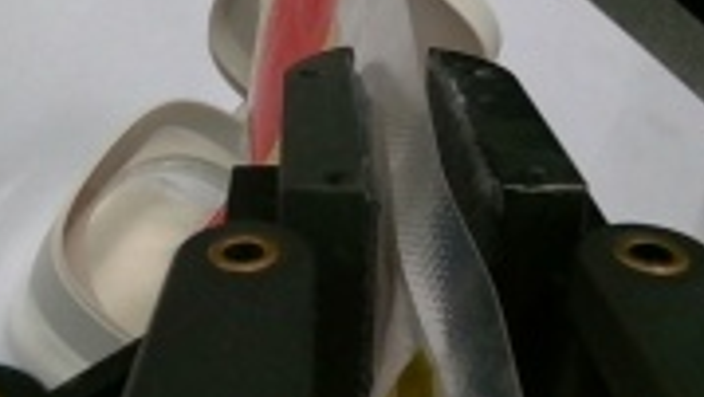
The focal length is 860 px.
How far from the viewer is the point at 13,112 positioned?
0.33m

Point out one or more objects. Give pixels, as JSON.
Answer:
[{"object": "glossy red-and-white plastic pouch", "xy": [399, 151]}]

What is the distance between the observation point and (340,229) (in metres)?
0.08

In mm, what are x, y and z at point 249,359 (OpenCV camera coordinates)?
(-7, 11, 62)

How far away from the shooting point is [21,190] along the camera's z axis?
1.052 ft

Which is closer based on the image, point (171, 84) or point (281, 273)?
point (281, 273)

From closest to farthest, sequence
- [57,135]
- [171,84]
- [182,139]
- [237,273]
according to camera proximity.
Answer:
[237,273] → [182,139] → [57,135] → [171,84]

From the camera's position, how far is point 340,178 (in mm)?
82

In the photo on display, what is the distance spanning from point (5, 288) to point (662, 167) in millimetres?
343

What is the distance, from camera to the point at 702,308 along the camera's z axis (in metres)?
0.07

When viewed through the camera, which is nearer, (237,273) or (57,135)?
(237,273)

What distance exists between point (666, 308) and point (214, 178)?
0.706ft

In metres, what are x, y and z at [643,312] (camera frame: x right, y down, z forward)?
(0.022, 0.008, 0.067)

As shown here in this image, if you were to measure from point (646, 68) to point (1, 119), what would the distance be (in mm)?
355

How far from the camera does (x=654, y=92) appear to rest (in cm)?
49.4

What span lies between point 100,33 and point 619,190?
0.900ft

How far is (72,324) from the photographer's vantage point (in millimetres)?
228

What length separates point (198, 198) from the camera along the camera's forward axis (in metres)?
0.28
